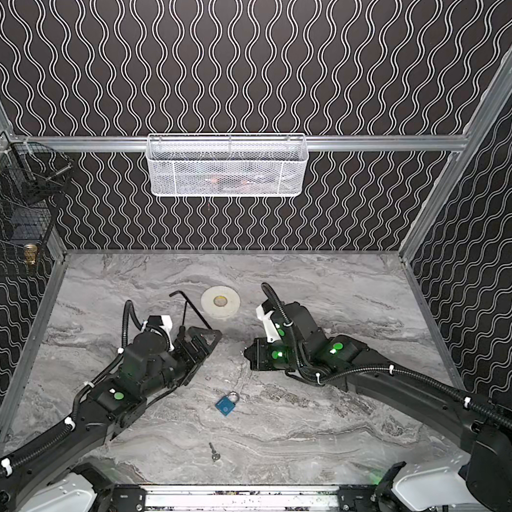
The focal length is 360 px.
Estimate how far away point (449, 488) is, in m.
0.53
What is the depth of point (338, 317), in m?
1.06
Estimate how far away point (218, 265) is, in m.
1.19
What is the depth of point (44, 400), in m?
0.91
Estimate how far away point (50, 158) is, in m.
1.00
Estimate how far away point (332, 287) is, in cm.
114.0
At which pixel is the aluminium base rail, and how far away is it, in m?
(167, 507), 0.769 m
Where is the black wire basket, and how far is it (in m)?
(7, 229), 0.952 m
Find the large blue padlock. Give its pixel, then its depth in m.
(227, 403), 0.883 m
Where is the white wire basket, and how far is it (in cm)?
(245, 166), 61.7 cm
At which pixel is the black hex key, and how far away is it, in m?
(179, 292), 1.116 m
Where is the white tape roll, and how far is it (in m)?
(221, 302), 1.091 m
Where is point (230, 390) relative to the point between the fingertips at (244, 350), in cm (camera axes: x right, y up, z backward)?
-2.6, -11.8, -9.7
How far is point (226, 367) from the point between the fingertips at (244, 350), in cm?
16.0
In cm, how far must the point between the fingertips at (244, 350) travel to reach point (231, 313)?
24.5
